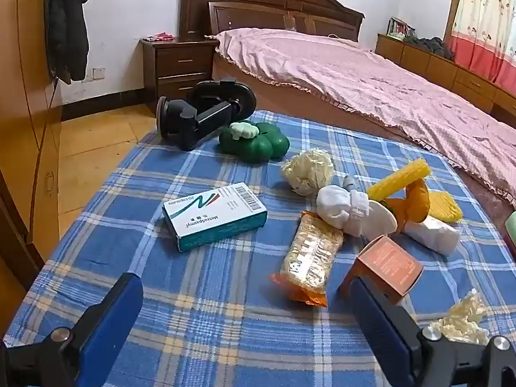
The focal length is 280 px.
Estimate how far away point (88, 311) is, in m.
0.077
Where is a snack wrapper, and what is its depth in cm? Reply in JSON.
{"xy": [310, 258], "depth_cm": 22.0}
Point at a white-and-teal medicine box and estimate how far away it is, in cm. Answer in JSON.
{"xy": [215, 215], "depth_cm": 24.9}
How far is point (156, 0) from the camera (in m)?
1.506
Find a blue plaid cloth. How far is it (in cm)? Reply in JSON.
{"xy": [233, 353], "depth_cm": 17.0}
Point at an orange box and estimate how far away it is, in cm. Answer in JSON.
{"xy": [387, 267], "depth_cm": 18.7}
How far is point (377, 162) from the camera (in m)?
0.411
